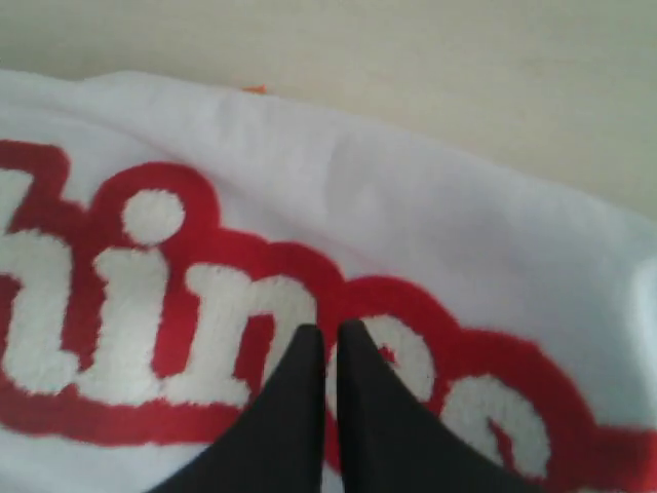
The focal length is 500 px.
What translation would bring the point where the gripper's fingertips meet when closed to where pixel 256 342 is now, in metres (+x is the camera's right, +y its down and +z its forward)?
(-0.023, 0.001, 0.030)

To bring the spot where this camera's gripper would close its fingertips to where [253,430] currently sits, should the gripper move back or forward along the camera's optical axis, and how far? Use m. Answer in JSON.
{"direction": "back", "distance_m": 0.046}

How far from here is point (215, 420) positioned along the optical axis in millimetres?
146

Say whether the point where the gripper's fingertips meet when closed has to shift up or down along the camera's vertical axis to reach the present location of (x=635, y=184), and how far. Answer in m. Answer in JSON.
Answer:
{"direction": "up", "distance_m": 0.047}

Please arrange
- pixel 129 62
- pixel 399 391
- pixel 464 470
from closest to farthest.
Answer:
pixel 464 470
pixel 399 391
pixel 129 62

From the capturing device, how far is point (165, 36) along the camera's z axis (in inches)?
7.69

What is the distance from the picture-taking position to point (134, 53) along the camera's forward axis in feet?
0.648

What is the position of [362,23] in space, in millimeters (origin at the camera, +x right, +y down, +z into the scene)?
(13, -72, 181)

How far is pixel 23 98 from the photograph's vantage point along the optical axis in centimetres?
16.9

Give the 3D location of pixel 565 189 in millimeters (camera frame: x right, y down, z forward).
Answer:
(75, -11, 160)

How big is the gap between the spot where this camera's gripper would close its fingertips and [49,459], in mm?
95

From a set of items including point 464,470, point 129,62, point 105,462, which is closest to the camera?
point 464,470

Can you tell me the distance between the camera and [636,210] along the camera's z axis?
0.161 metres

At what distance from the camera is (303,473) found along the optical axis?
0.206 ft

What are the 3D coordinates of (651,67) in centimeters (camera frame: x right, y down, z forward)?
(10.4, -5.0, 16.3)

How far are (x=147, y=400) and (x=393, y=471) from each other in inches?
4.19

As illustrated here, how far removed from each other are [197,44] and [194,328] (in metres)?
0.108

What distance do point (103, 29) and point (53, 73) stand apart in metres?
0.027

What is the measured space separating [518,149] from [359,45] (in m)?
0.066

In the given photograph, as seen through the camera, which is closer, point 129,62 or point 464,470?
point 464,470

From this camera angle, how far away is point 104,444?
0.487 feet

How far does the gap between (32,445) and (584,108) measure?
20.0 cm

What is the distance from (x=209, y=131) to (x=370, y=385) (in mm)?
103

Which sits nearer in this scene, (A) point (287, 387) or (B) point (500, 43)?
(A) point (287, 387)

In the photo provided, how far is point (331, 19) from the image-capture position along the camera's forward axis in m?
0.184

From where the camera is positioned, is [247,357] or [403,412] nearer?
[403,412]

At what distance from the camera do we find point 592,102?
16.6 cm
